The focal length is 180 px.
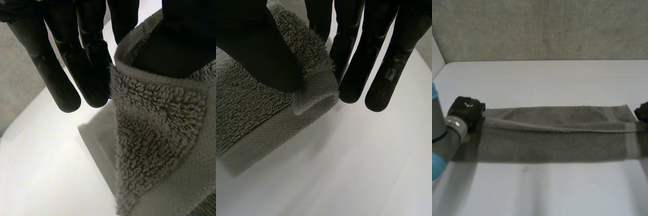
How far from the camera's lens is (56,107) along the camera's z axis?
458 millimetres

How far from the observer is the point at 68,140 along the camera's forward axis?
0.322 metres

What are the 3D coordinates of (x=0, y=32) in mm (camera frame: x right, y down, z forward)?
(-318, -223, 538)

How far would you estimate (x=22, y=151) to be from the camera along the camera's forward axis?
0.427 metres

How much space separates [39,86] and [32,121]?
0.553 feet

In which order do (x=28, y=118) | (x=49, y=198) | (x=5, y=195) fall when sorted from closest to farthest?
(x=49, y=198) → (x=5, y=195) → (x=28, y=118)

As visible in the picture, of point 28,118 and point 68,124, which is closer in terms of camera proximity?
point 68,124

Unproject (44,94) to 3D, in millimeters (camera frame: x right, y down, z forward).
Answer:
(-208, -44, 592)

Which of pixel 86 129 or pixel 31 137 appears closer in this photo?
pixel 86 129

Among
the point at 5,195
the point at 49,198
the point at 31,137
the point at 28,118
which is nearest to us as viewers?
the point at 49,198

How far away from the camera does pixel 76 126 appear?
13.13 inches

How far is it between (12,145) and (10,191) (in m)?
0.176

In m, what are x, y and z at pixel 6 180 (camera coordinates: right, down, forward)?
(-0.218, 0.156, 0.387)

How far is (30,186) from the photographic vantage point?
31.1 centimetres

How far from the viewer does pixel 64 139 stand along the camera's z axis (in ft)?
1.093

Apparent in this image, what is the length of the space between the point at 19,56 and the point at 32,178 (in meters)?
0.414

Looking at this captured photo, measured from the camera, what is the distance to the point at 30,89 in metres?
0.628

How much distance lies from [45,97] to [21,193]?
1.062ft

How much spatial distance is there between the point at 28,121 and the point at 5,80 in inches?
6.91

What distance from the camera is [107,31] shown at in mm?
584

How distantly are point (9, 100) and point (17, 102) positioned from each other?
0.088ft

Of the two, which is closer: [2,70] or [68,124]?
[68,124]

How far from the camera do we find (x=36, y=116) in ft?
1.679
